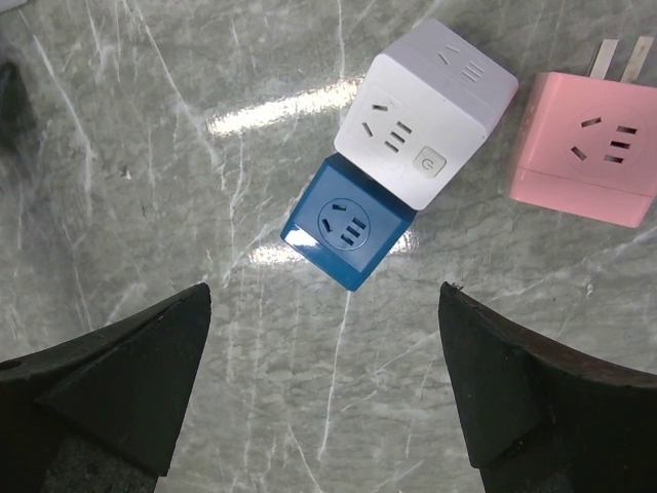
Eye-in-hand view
Loading items starting from the right side of the image, is the blue cube at pixel (348, 229) loaded before or after the pink cube at pixel (587, 144)?
after

In a horizontally flipped copy of this photo, which side would the blue cube at pixel (348, 229) be on compared with the pink cube at pixel (587, 144), left or right?
right

In top-left-origin pixel coordinates, is the y of the blue cube at pixel (348, 229) minus the y of the pink cube at pixel (587, 144) positive or negative?
positive

In top-left-origin pixel coordinates, is the y of the pink cube at pixel (587, 144) minus the y of the blue cube at pixel (348, 229) positive or negative?
negative

